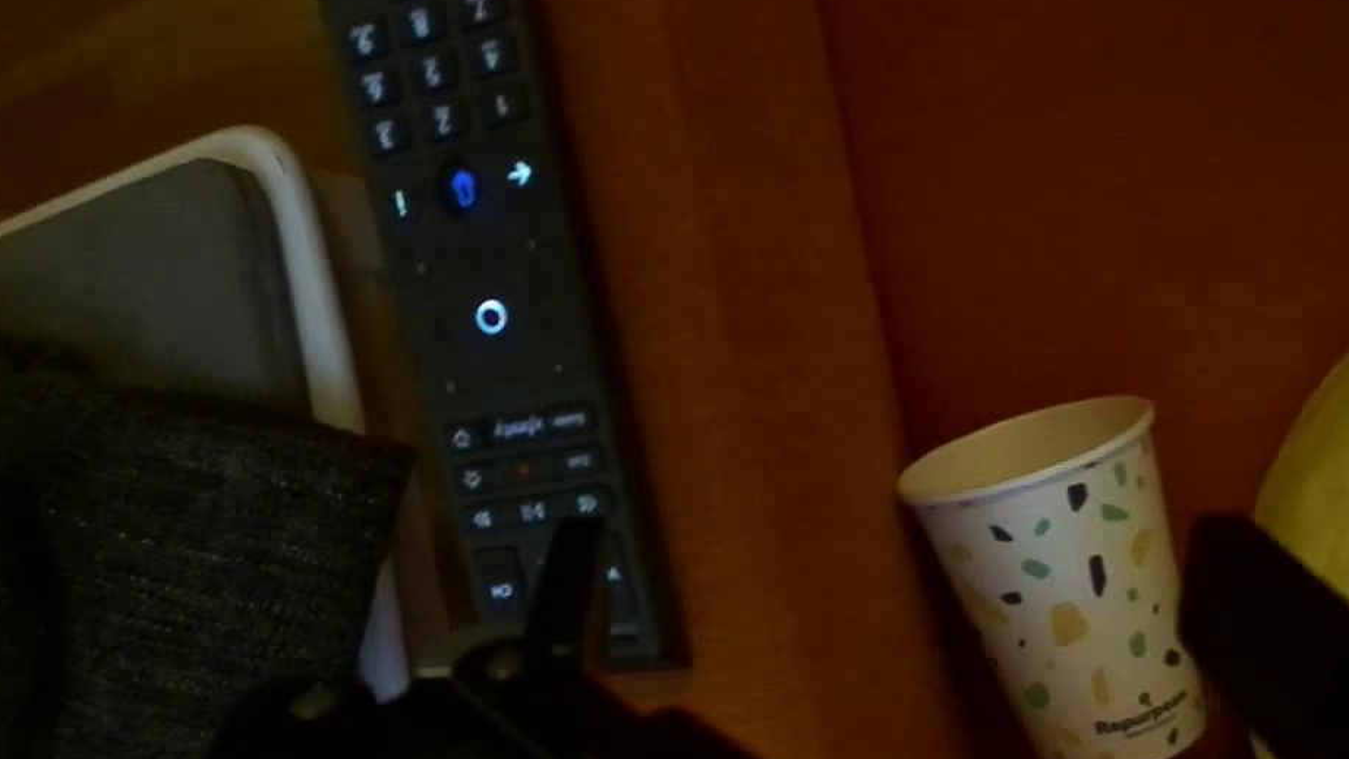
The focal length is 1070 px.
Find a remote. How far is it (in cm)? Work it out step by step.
Pixel: (488, 280)
Endpoints: (392, 300), (586, 253)
Apparent size = √((586 - 392)² + (300 - 253)²) = 200 px
Physical size ≈ 4.4 cm
Depth = focal length × physical size / apparent size = 1070 × 4.4 / 200 = 23.5 cm
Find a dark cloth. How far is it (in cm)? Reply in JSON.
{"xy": [122, 617], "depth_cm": 45.3}
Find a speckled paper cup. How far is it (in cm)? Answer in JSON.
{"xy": [1058, 586], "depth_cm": 34.3}
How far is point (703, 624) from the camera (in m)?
0.249
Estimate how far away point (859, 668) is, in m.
0.291
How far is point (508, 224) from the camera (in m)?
0.221
